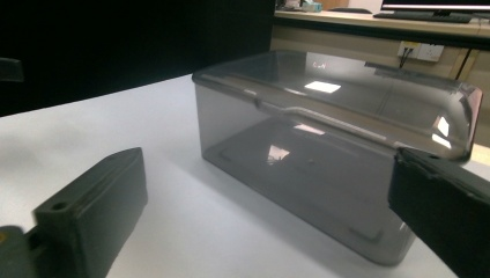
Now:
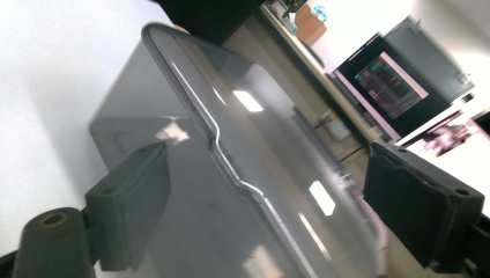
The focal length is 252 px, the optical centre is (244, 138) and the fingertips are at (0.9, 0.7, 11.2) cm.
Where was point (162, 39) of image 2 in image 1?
[207, 72]
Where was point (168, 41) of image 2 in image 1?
[212, 71]
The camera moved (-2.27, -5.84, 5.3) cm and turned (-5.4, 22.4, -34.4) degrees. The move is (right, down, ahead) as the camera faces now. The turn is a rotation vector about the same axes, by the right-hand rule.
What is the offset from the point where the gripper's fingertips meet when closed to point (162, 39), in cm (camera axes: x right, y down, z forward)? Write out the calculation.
Same point in image 1: (207, 72)
Lens distortion: small
With the camera's turn undone = (207, 72) rotated by (5.4, -22.4, 34.4) degrees = (159, -4)
Parallax in y = -4 − 39 = -43 px
Pixels from centre = -4 − 138 = -142 px
Depth = (focal length × move down − pixels from centre × move ahead) / parallax = (252 × (-5.84) − (-142) × 5.3) / (-43) = (-1471.68 − (-752.6)) / (-43) = -719.08 / (-43) = 16.7 cm
Right of the camera = (x − centre x) × depth / focal length = (162 − 244) × 16.7 / 252 = -5.4 cm
Down from the camera = (y − centre y) × depth / focal length = (39 − 138) × 16.7 / 252 = -6.6 cm
Offset = (right, down, depth) − fingertips = (-5.4, -6.6, 16.7) − (0.9, 0.7, 11.2) = (-6.3, -7.3, 5.5) cm
Would closing now pinch that exact spot? no
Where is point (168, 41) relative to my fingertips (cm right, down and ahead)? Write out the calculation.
Same point in image 1: (212, 71)
Lens distortion: small
With the camera's turn undone = (212, 71) rotated by (5.4, -22.4, 34.4) degrees = (165, -1)
Parallax in y = -1 − 41 = -42 px
Pixels from centre = -1 − 138 = -139 px
Depth = (focal length × move down − pixels from centre × move ahead) / parallax = (252 × (-5.84) − (-139) × 5.3) / (-42) = (-1471.68 − (-736.7)) / (-42) = -734.98 / (-42) = 17.5 cm
Right of the camera = (x − centre x) × depth / focal length = (168 − 244) × 17.5 / 252 = -5.3 cm
Down from the camera = (y − centre y) × depth / focal length = (41 − 138) × 17.5 / 252 = -6.7 cm
Offset = (right, down, depth) − fingertips = (-5.3, -6.7, 17.5) − (0.9, 0.7, 11.2) = (-6.2, -7.4, 6.3) cm
Would closing now pinch that exact spot? no
